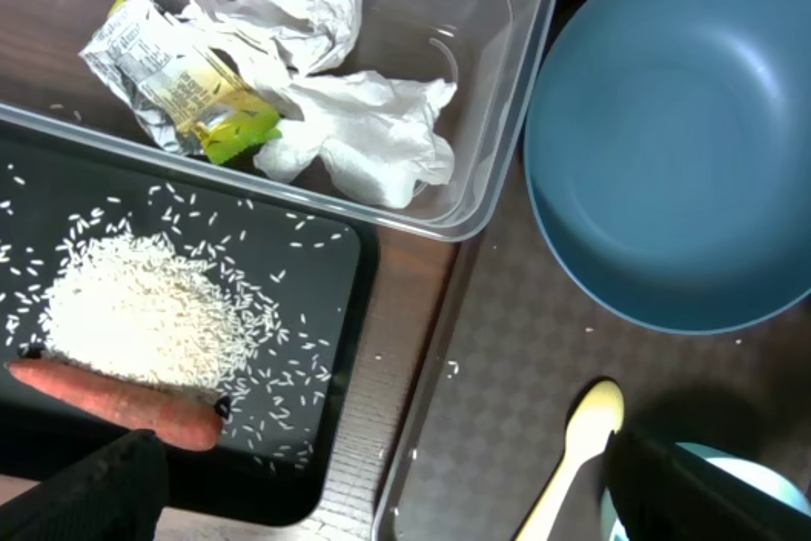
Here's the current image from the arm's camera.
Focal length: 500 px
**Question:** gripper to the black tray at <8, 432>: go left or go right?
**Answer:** Left

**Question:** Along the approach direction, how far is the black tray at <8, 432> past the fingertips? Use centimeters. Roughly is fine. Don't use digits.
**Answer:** Sixteen centimetres

